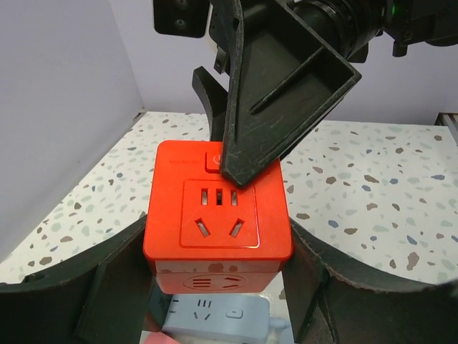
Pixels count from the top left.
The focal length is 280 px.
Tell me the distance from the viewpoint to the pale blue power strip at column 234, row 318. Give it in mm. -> ~304 mm
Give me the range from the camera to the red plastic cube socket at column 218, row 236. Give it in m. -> ~0.110 m
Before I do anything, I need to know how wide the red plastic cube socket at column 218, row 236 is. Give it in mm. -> ~57 mm
